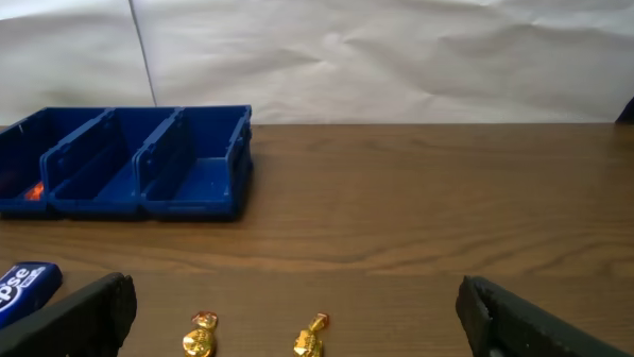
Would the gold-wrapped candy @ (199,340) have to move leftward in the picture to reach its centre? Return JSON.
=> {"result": "no"}
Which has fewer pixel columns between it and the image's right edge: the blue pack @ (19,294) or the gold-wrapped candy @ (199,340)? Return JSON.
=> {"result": "the gold-wrapped candy"}
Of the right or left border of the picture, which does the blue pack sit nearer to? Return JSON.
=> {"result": "left"}
